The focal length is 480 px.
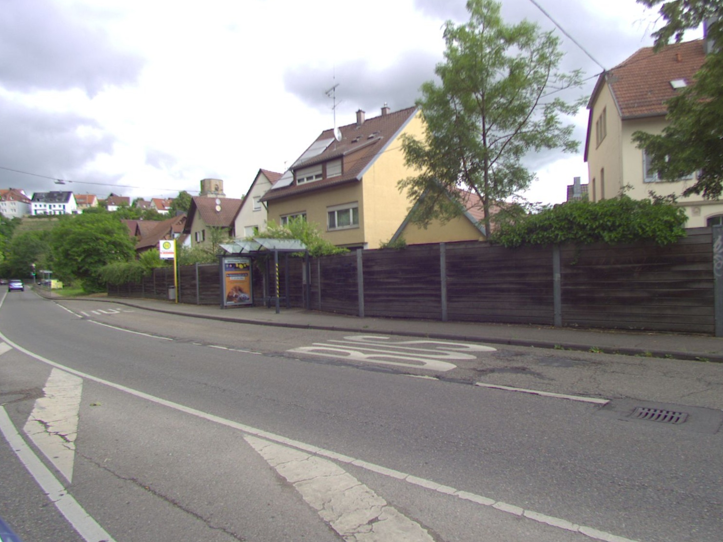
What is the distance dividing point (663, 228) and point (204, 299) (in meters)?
20.1

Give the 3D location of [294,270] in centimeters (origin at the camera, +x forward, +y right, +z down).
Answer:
(1973, -275, -2)

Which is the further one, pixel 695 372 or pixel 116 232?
pixel 116 232

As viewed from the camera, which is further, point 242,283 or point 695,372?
point 242,283

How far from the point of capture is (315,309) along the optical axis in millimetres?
18059

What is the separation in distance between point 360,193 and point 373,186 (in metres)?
1.14

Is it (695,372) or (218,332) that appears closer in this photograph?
(695,372)

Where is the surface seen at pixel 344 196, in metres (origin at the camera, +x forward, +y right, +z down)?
(28.89, -1.02, -4.31)

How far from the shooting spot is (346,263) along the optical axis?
15757mm

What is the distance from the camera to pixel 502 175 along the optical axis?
13602 mm

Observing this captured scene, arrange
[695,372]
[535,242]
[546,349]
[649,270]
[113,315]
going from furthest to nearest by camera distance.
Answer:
[113,315] > [535,242] > [649,270] > [546,349] > [695,372]

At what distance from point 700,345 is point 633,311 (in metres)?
1.98

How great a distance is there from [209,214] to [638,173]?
41544mm

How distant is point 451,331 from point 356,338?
224 cm

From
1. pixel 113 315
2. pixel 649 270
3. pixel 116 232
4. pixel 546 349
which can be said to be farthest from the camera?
pixel 116 232

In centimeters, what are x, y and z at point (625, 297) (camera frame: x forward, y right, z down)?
(1012, 557, 55)

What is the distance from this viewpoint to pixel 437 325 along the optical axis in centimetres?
1225

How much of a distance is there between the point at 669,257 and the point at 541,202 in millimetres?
3299

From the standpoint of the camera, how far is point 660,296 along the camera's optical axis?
31.9ft

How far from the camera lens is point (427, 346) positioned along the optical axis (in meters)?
9.79

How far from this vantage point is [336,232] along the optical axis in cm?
2945

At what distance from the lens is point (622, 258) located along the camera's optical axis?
10168mm

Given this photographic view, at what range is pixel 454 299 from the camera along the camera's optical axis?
12.8 meters
